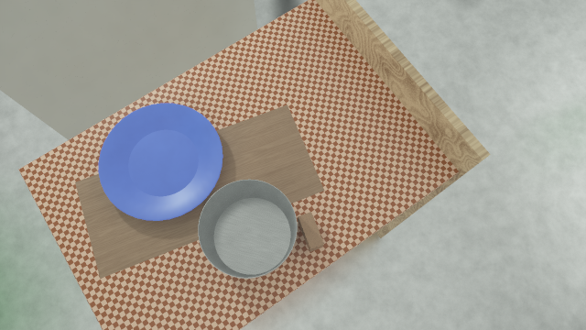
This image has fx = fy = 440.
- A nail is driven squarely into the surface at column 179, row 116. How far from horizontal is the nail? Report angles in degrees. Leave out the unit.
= 67
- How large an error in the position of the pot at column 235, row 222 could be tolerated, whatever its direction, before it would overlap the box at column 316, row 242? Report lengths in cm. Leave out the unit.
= 1.0
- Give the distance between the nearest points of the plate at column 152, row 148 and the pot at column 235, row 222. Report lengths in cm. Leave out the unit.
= 3.5
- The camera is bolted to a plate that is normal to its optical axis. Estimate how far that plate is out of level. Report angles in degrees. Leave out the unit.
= 18
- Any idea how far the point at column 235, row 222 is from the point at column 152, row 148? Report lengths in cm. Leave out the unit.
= 24.6
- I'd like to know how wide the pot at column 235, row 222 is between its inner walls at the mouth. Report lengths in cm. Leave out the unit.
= 17.9
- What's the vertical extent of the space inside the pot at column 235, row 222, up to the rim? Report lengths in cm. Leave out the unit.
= 9.7
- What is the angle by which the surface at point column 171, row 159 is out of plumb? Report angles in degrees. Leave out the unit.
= 90
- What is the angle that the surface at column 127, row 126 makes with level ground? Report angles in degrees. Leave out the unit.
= 23
